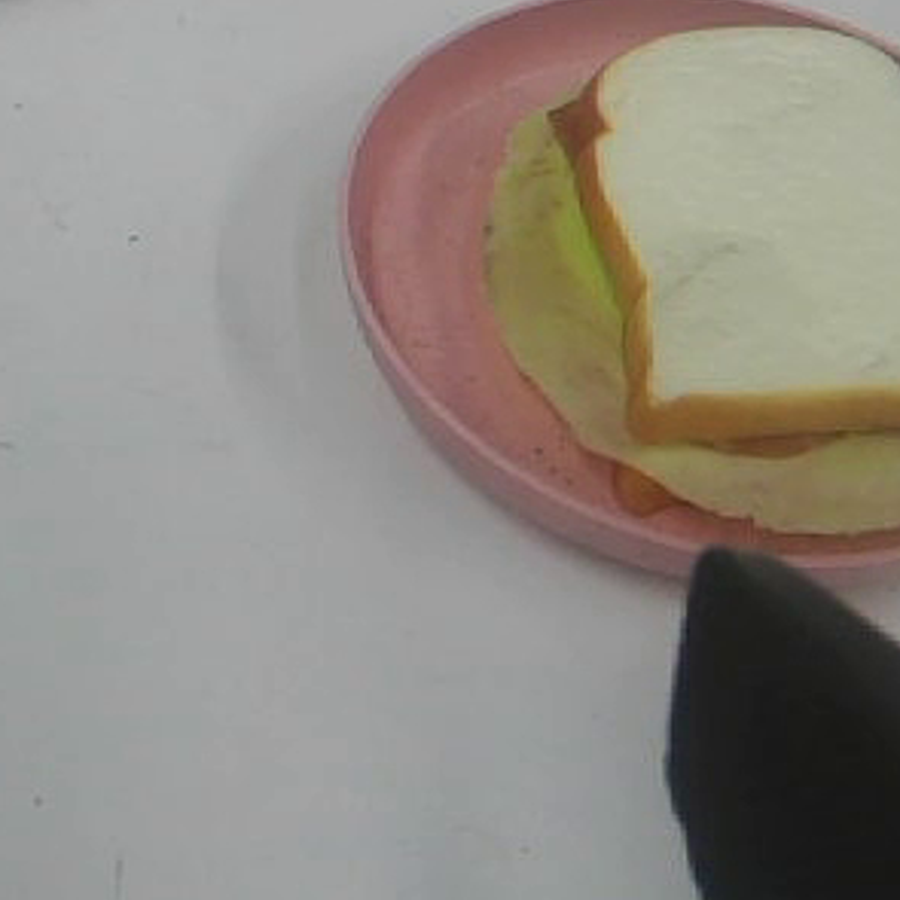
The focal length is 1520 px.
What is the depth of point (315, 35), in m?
0.523
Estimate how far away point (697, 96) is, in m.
0.434
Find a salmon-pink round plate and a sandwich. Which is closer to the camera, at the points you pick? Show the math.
Salmon-pink round plate: at (428, 147), depth: about 47.2 cm
Sandwich: at (761, 291), depth: about 38.7 cm
Depths: 38.7 < 47.2
Closer: sandwich
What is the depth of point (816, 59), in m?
0.443
